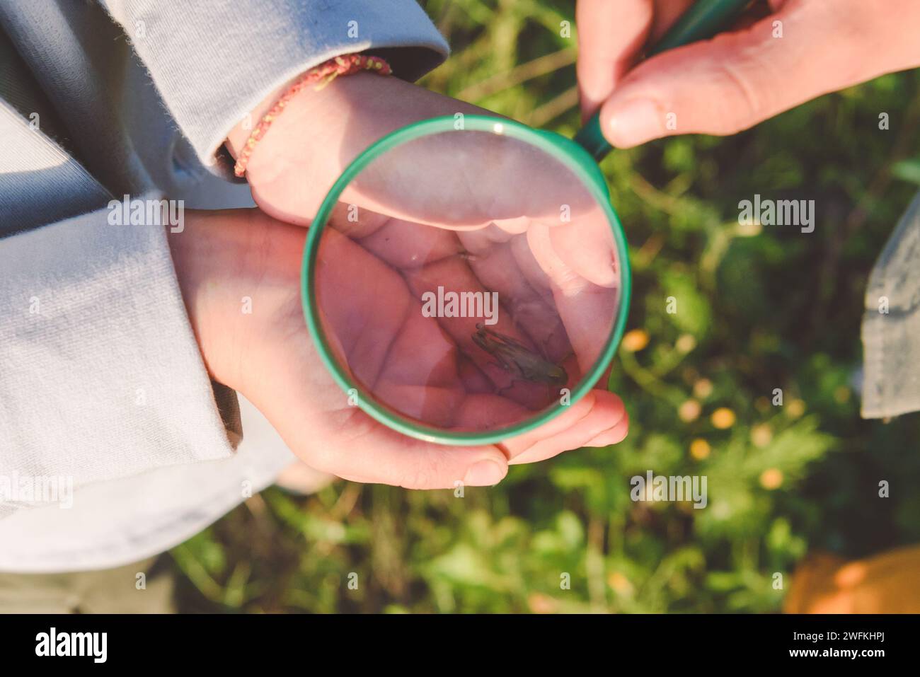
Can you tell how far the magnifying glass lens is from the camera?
261 mm
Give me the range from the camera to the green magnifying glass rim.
241 mm
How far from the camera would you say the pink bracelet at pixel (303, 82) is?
263 mm
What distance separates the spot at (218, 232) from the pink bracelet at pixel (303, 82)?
56 mm
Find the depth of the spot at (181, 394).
265 mm
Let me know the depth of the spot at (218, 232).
284 mm
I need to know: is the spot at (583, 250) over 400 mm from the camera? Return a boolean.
False
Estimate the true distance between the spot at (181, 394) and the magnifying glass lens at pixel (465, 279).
92 mm
